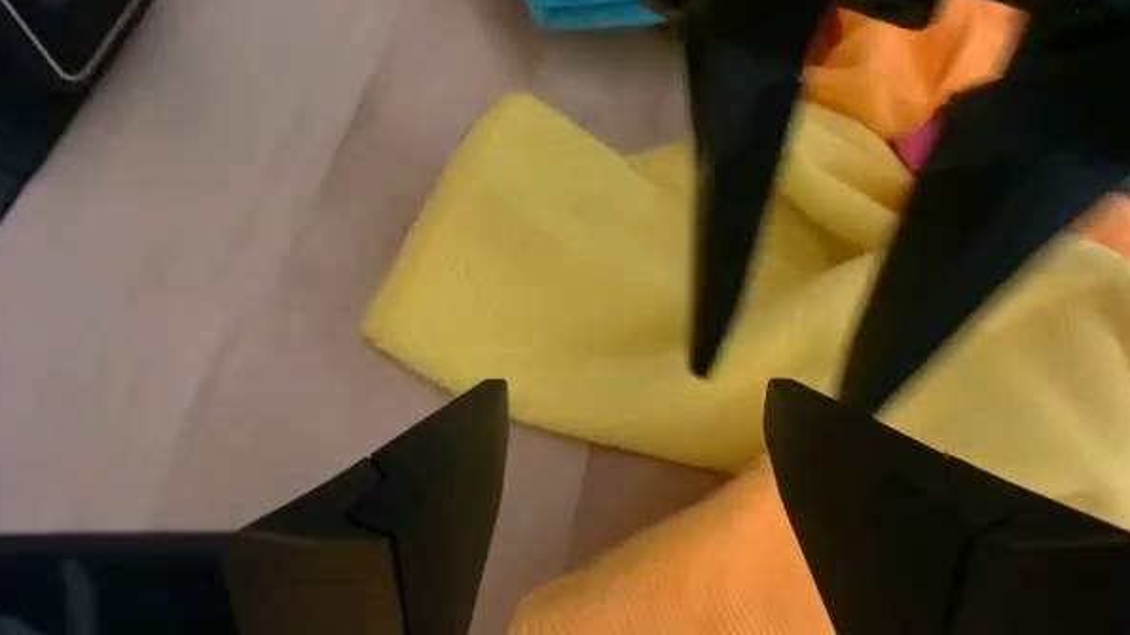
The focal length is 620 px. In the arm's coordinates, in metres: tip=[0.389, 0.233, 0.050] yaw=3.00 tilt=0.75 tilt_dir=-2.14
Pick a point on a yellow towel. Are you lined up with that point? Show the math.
Yellow towel: pixel (558, 323)
Spot straight below the gripper: (541, 434)
Error right in the image ≈ 0.001 m
Error up in the image ≈ 0.028 m
Image right, in the arm's axes = (cos(yaw), sin(yaw)) = (cos(3.00), sin(3.00)) = (-0.990, 0.141)
Image up, in the arm's axes = (-sin(yaw), cos(yaw)) = (-0.141, -0.990)
Move = error right × image right + error up × image up = 0.001 × (-0.990, 0.141) + 0.028 × (-0.141, -0.990) = (-0.005, -0.028) m
New position = tip + move = (0.389, 0.233) + (-0.005, -0.028) = (0.384, 0.205) m
Distance to move = √((-0.005)² + (-0.028)²) = 0.028 m
Lined up (within 0.02 m)? 0.028 ≥ 0.02, so no
